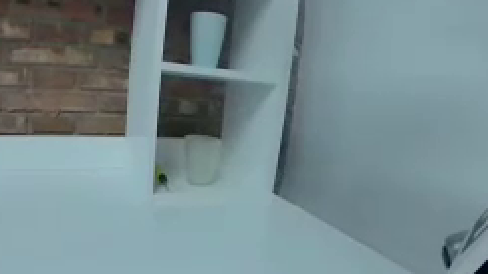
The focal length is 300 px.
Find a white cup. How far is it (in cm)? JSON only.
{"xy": [205, 24], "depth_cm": 60.6}
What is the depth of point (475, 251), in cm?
10.2
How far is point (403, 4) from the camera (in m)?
0.704
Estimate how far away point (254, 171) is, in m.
0.716
